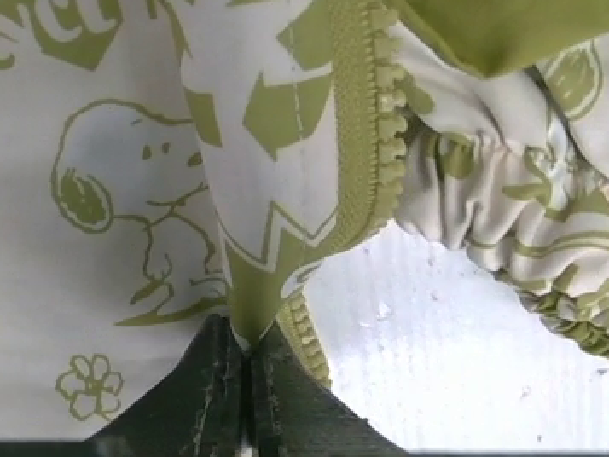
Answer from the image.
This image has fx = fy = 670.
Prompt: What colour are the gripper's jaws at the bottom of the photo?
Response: Black or very dark grey

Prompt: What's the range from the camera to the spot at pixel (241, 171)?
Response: 10.5 centimetres

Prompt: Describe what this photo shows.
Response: A dark gripper reaches in from the bottom edge and meets a fold of printed fabric that has a chunky zip along its edge. The fabric is pale with olive-green drawings, and a gathered section of it lies on the right. A bright, whitish surface shows beneath the cloth.

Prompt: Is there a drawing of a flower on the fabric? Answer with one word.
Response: Yes

